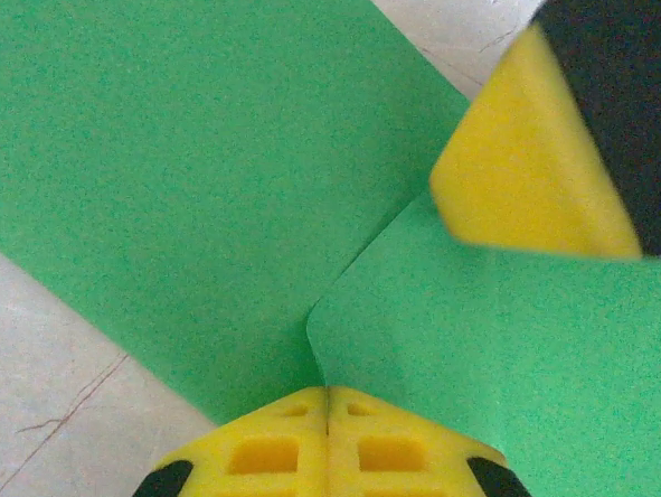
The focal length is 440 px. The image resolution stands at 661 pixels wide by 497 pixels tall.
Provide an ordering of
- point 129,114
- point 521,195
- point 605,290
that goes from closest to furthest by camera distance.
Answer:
point 521,195 < point 129,114 < point 605,290

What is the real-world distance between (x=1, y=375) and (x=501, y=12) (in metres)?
0.141

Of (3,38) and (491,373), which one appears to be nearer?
(3,38)

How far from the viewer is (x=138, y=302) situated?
8.7 cm

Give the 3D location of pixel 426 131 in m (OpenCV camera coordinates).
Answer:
(0.023, -0.028, 0.107)

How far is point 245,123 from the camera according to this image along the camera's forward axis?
0.095 metres

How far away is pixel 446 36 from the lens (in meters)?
0.110

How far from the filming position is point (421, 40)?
10.8 centimetres

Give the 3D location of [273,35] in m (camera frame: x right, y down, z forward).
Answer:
(-0.013, -0.048, 0.098)

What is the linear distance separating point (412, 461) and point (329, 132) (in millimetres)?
69

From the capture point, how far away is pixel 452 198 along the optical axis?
8.6cm

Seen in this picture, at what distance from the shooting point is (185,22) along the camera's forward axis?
0.093 m

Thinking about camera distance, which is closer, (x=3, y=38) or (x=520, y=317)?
(x=3, y=38)

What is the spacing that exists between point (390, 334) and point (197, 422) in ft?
0.147

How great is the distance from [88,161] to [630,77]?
0.090m

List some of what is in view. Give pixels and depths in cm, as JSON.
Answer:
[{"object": "paper", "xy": [197, 167], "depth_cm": 9.1}]

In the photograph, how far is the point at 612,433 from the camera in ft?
0.363

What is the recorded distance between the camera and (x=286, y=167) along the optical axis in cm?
9.7
